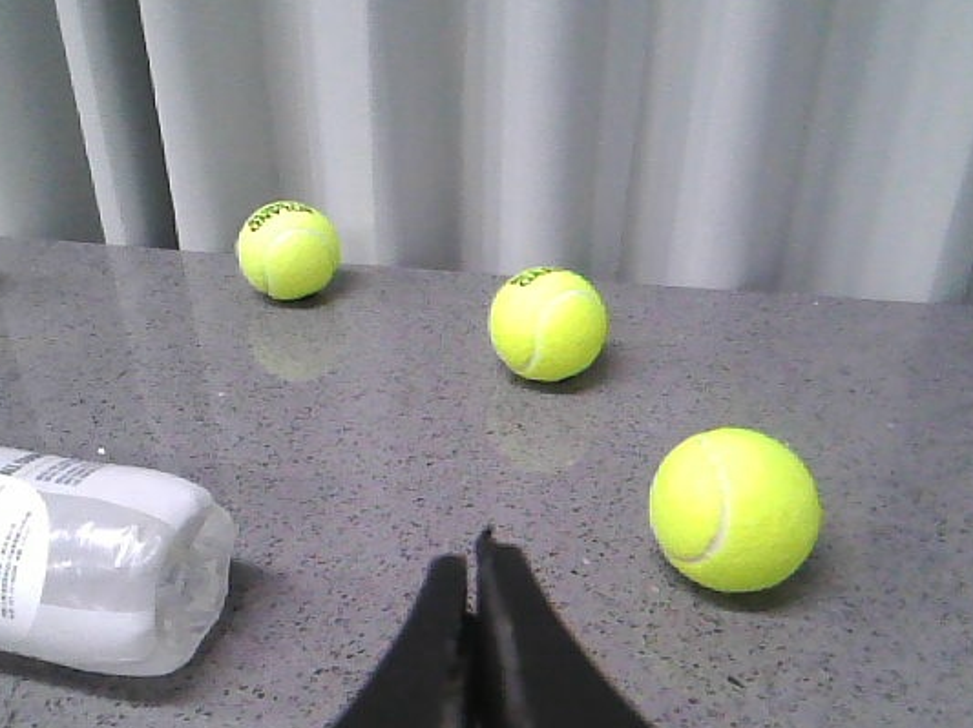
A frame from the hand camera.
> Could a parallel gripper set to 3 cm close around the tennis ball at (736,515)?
No.
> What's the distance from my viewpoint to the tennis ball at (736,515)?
~34.1 cm.
